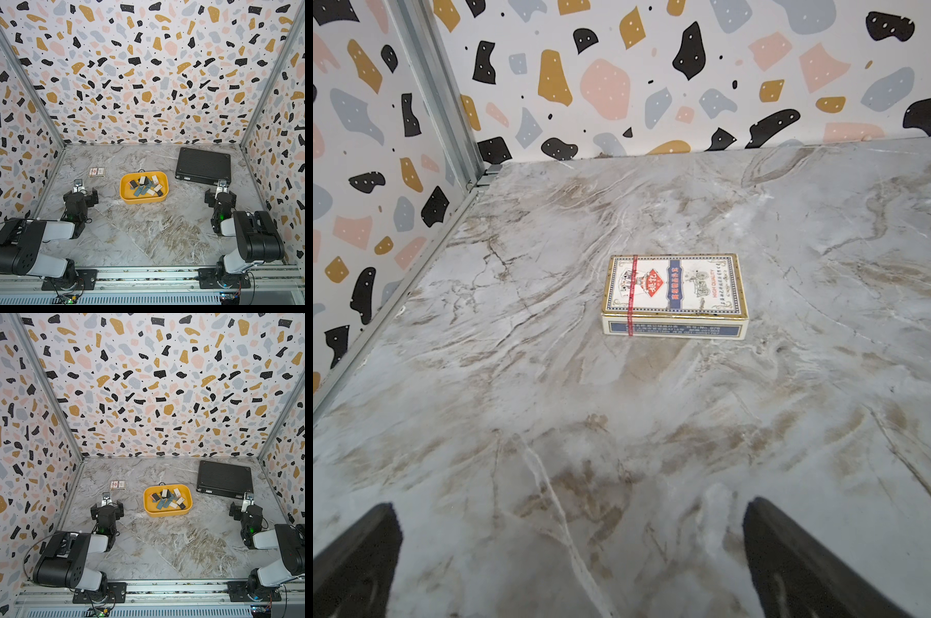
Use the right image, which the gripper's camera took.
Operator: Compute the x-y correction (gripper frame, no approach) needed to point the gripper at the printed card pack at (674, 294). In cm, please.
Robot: right: 7 centimetres and up: 0 centimetres
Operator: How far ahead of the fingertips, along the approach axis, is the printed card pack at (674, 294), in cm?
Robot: approx. 14 centimetres
